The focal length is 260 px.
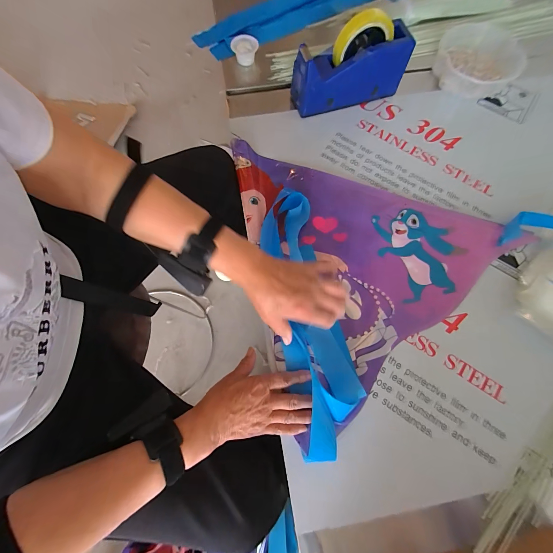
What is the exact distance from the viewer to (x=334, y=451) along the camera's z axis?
34.8 cm

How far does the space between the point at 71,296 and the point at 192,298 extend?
0.56 metres

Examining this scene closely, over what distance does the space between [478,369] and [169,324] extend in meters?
0.79

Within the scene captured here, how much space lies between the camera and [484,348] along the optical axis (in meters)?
0.39

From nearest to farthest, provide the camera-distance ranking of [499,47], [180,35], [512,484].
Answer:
[512,484] < [499,47] < [180,35]

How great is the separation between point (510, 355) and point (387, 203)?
29.8 centimetres

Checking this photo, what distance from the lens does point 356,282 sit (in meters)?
0.42

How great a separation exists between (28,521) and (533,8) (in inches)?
45.87

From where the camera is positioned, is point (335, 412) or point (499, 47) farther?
point (499, 47)

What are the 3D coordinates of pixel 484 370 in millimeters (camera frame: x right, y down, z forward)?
(311, 140, 388)

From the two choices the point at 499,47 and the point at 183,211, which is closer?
the point at 183,211

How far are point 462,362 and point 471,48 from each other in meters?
0.62

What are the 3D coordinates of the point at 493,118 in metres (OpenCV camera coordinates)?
(0.432, -0.315, 0.515)

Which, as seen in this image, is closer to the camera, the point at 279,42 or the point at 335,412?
the point at 335,412

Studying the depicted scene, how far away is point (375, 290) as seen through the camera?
1.369 feet

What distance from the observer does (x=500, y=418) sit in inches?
14.56

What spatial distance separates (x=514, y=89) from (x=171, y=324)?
3.393 feet

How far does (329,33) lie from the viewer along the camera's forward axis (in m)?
0.58

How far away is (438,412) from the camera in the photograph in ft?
1.22

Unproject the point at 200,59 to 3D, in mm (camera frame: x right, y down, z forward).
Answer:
(-334, -956, 1142)

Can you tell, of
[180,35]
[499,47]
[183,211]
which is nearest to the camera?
[183,211]

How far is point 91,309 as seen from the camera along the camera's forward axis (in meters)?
0.33

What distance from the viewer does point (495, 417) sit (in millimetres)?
371
